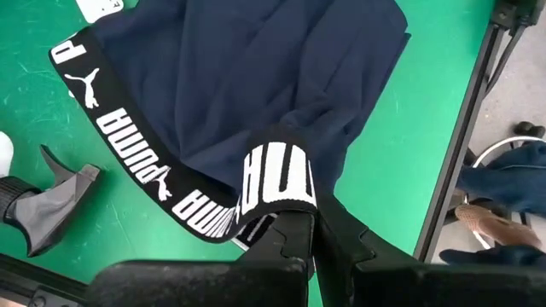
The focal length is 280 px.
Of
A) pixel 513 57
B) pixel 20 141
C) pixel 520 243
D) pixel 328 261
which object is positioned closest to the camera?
pixel 328 261

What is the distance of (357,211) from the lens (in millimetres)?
265

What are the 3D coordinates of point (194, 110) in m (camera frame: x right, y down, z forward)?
(-0.073, -0.041, 0.248)

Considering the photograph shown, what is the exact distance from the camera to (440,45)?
283 mm

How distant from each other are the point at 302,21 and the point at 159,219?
22.9 cm

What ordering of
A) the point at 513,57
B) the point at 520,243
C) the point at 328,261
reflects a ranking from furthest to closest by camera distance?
the point at 513,57
the point at 520,243
the point at 328,261

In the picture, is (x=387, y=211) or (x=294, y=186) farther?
(x=387, y=211)

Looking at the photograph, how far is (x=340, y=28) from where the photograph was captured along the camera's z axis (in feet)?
0.867

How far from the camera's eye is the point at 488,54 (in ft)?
0.937

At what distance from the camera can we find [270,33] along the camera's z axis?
0.856ft

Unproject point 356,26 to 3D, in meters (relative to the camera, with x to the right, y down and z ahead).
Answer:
(0.078, -0.126, 0.266)

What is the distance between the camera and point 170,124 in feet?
0.814

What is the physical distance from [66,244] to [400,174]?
1.032 ft

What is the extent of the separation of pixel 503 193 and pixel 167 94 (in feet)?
2.329

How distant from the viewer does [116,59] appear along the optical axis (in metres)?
0.249

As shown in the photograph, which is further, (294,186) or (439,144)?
(439,144)

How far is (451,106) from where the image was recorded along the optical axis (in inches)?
11.01

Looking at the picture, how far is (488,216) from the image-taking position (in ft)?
3.016

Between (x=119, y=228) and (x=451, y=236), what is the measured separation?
48.38 inches

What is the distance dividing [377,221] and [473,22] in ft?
0.762

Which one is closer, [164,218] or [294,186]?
[294,186]

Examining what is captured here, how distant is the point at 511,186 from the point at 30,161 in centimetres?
79.9

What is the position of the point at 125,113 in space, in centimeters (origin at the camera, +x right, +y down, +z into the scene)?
(-13.4, -3.8, 24.5)
